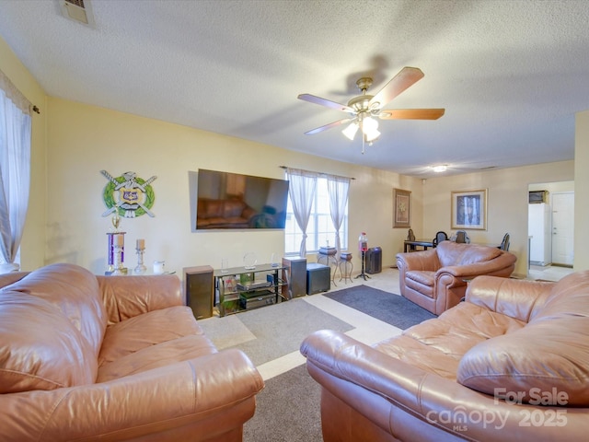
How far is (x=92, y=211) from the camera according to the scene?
2.81m

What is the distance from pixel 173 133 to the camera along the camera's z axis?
329cm

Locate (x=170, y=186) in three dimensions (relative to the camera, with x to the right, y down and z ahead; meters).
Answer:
(-1.71, -0.48, 3.29)

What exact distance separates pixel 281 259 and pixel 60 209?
2996 mm

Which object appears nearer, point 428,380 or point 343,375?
point 428,380

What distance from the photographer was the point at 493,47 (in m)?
1.71

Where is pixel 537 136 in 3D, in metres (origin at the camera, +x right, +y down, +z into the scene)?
(3.54, -1.22, 3.46)

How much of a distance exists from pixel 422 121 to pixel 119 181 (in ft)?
12.7

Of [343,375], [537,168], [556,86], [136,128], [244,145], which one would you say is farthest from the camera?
[537,168]

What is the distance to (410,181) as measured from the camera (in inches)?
269

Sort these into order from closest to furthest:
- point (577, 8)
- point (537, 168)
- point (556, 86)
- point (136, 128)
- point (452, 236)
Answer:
point (577, 8) → point (556, 86) → point (136, 128) → point (537, 168) → point (452, 236)

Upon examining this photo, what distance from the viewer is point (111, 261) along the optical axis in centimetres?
268

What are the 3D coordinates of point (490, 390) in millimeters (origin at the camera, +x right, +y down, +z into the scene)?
(638, 551, 772)

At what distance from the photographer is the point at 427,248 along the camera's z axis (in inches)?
252

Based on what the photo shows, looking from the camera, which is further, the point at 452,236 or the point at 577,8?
the point at 452,236

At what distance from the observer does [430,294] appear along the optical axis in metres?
3.24

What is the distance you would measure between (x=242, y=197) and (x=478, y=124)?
11.1 ft

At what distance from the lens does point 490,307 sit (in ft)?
6.67

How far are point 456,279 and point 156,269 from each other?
3.67m

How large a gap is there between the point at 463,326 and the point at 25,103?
157 inches

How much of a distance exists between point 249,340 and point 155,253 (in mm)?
1738

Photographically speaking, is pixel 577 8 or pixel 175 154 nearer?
pixel 577 8

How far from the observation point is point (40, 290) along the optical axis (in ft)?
3.93
